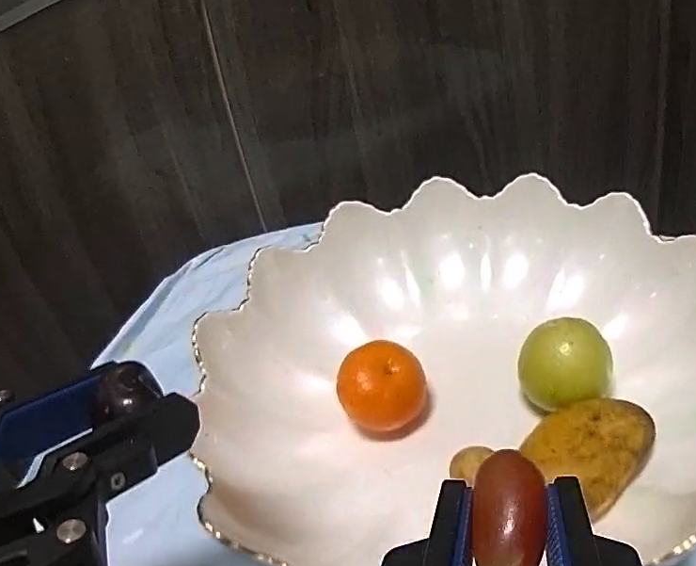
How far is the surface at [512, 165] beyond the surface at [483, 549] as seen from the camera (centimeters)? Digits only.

46.4

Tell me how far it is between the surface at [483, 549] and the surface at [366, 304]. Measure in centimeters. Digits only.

26.3

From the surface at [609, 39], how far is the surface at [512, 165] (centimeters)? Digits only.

16.7

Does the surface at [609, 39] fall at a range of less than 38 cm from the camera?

No

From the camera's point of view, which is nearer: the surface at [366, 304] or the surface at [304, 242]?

surface at [366, 304]

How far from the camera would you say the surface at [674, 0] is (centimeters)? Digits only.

46.8

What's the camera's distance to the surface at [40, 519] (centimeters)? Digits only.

11.2

